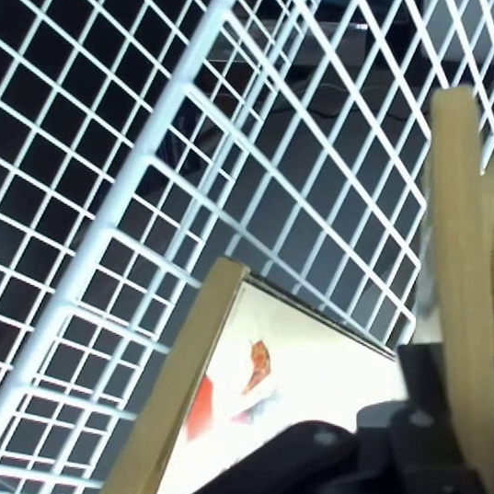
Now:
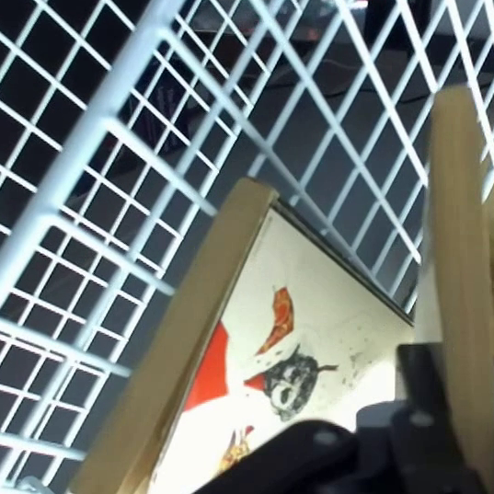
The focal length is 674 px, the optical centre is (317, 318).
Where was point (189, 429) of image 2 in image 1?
[184, 457]
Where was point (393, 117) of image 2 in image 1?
[354, 182]
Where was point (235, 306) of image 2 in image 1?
[218, 360]
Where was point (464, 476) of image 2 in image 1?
on the gripper
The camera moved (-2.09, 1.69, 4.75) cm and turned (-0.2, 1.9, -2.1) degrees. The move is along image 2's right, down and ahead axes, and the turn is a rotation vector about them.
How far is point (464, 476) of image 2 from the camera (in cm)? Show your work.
Match in image 1: it moves with the camera, so can't triangulate
Estimated depth ≈ 10.2 cm
